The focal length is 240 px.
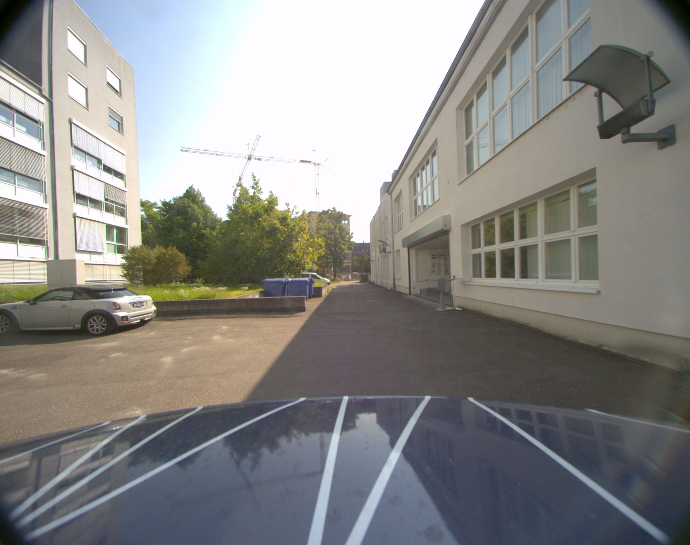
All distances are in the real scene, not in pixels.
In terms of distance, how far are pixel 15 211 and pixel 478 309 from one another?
22.6 m

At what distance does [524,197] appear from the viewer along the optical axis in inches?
225

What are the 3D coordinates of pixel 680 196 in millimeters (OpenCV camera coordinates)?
(4226, -994, 3062)

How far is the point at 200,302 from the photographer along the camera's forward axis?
9.58 meters

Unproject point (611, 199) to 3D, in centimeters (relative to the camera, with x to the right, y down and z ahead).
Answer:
(421, -121, 384)

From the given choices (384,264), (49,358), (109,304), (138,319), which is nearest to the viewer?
(49,358)

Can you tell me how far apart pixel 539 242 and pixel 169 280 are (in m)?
20.5

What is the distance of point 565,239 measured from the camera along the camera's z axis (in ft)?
16.5

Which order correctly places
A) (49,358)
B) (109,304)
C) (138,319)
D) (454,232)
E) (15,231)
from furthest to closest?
1. (15,231)
2. (454,232)
3. (138,319)
4. (109,304)
5. (49,358)

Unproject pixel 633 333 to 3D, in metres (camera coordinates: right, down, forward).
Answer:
(4.28, 0.87, 3.61)

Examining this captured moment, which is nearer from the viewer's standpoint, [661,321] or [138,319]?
[661,321]

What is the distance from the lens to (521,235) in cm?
639

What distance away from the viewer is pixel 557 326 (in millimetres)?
4932

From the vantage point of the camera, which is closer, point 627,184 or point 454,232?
point 627,184

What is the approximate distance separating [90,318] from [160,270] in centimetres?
1210

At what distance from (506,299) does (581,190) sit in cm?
288

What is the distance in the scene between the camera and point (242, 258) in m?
17.2

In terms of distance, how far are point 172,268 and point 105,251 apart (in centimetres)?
446

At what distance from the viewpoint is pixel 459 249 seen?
893 centimetres

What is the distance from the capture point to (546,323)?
17.2ft

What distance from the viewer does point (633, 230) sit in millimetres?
3568

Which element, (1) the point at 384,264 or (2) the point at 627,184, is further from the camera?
(1) the point at 384,264

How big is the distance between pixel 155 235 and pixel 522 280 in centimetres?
3498
